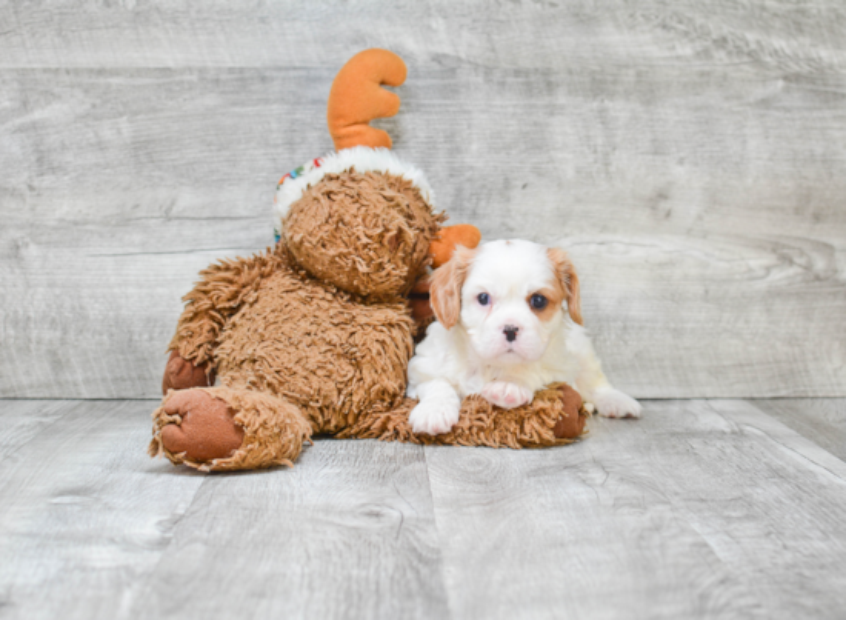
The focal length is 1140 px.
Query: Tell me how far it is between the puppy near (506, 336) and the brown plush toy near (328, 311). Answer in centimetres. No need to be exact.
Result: 15 cm
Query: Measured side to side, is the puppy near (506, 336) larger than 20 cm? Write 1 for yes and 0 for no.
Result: 0
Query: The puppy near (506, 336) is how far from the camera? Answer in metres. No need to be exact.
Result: 0.85 m
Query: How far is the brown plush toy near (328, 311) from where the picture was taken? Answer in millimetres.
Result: 907 mm
